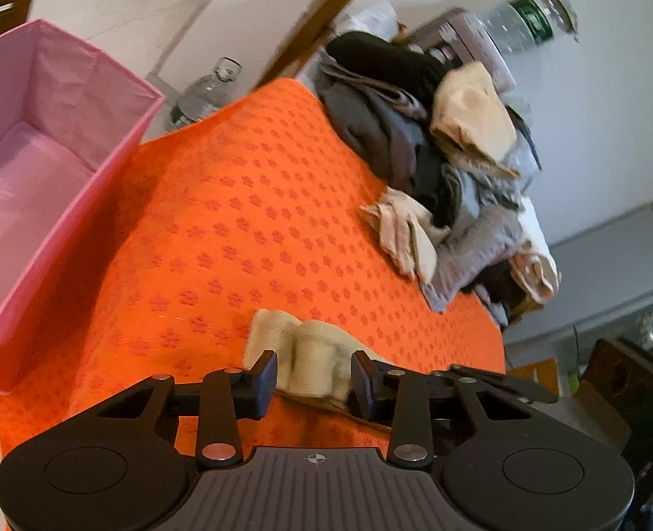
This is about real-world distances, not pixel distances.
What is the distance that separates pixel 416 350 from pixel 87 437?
37.8 cm

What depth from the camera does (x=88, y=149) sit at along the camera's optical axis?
0.413 metres

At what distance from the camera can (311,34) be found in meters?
0.545

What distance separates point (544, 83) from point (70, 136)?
4.506 feet

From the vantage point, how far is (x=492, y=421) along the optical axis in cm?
6.6

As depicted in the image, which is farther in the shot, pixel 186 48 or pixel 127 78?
pixel 186 48

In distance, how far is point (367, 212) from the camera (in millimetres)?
381

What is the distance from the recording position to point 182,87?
43.89 inches

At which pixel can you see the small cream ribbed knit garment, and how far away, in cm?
[308,358], 18.3 cm

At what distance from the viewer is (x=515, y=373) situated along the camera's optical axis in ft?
3.980

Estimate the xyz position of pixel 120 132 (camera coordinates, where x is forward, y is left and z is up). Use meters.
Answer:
(0.389, 0.304, 0.202)

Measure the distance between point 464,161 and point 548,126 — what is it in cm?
93.9

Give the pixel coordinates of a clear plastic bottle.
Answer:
[203, 94]

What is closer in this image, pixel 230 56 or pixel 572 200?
pixel 230 56

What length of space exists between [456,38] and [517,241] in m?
0.657

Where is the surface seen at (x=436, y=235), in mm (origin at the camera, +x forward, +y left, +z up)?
(451, -158, 44)

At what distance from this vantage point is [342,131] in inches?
16.68

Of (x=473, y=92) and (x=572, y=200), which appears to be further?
(x=572, y=200)

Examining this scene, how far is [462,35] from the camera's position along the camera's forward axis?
0.682 metres
